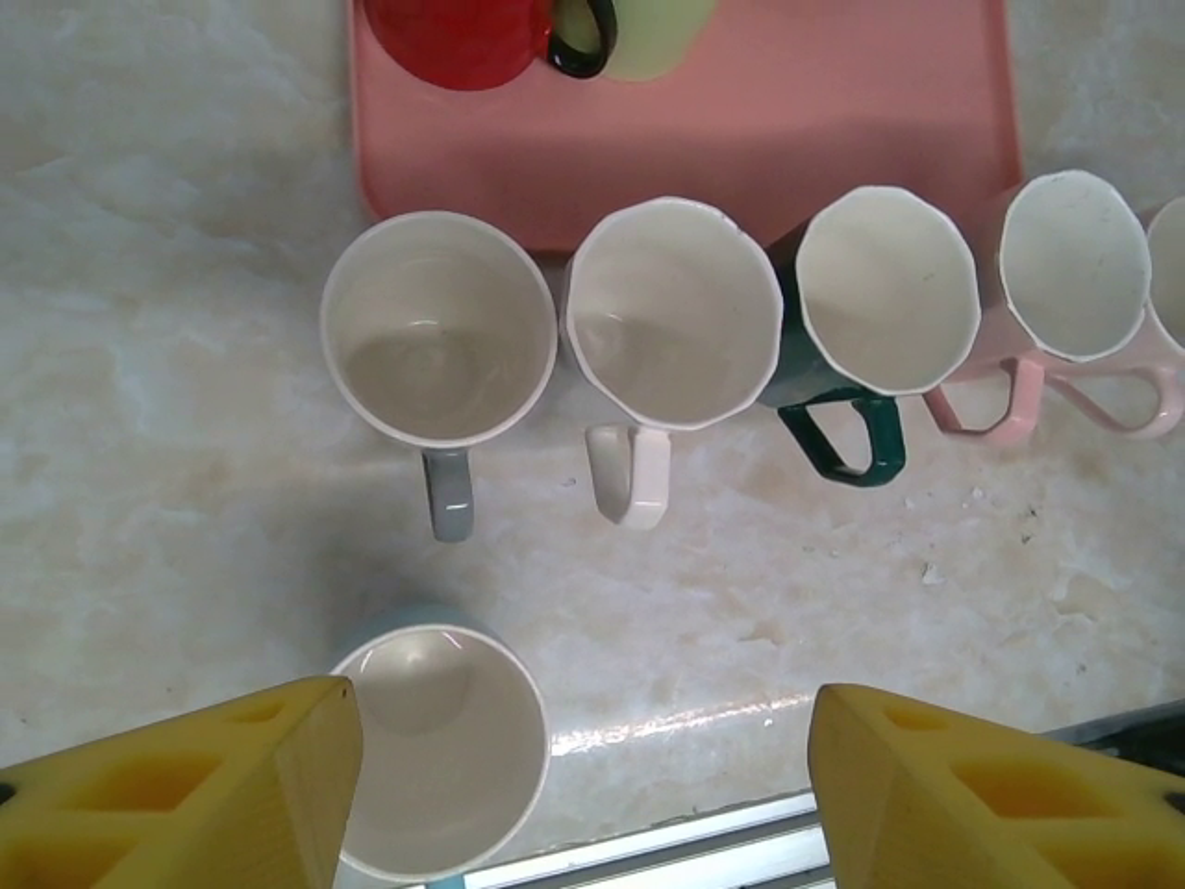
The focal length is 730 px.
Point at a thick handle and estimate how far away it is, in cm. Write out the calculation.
Pixel: (626, 458)
Edge pixels: (627, 428), (627, 526)
Size in pixels = 526 - 428 = 98 px
Physical size ~ 3.6 cm
Depth = focal length * physical size / size in pixels = 730 * 3.6 / 98 = 26.8 cm
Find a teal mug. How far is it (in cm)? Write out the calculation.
Pixel: (874, 273)
Edge pixels: (862, 486), (878, 188)
Size in pixels = sqrt((878 - 862)**2 + (486 - 188)**2) = 298 px
Physical size ~ 12.1 cm
Depth = focal length * physical size / size in pixels = 730 * 12.1 / 298 = 29.6 cm
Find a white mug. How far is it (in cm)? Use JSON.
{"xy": [673, 297], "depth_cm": 32.0}
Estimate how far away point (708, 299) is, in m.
0.30
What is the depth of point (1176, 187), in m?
0.48
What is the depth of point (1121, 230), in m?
0.32
